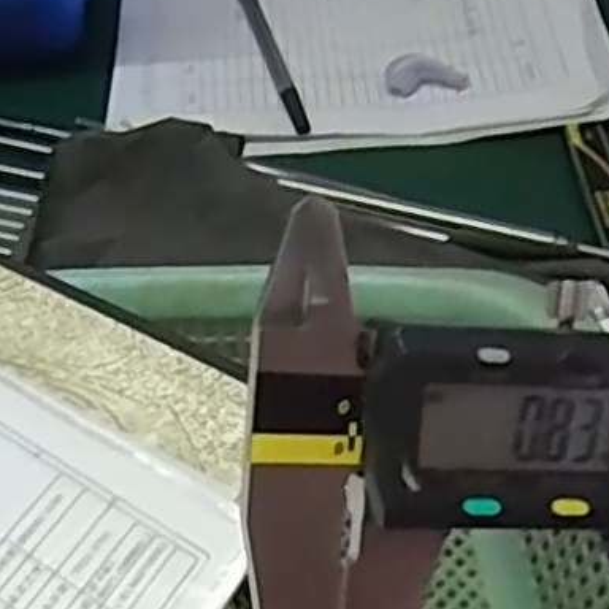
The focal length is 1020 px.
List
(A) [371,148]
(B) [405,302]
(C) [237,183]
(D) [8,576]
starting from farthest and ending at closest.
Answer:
(A) [371,148], (C) [237,183], (B) [405,302], (D) [8,576]

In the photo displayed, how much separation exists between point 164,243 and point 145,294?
9.1 centimetres

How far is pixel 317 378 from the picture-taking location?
145mm

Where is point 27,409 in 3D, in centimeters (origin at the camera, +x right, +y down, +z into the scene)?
(-7.0, 2.6, 25.3)

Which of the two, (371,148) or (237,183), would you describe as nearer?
(237,183)

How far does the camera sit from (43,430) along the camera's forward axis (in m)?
0.249

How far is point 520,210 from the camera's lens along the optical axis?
427 millimetres

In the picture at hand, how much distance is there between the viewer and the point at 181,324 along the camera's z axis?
306 mm

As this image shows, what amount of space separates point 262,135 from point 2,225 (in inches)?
4.63

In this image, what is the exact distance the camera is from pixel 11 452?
245 millimetres

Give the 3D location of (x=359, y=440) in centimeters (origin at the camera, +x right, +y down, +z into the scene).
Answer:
(0.8, 1.9, 14.7)

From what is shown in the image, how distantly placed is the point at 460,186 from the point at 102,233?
0.152 m

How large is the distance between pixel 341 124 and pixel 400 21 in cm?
7.5

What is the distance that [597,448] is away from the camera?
0.499 ft

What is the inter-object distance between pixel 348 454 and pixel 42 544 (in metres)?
0.112

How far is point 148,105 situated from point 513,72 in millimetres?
163

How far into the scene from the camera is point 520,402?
5.85 inches

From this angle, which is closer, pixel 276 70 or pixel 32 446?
pixel 32 446

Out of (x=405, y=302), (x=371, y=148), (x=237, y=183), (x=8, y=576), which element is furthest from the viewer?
(x=371, y=148)

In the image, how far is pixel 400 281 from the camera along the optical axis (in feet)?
0.973

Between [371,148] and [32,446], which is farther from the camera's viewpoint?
[371,148]

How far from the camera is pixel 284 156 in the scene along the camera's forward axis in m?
0.442

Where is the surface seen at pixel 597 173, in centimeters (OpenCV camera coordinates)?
(12.0, -5.4, 43.2)
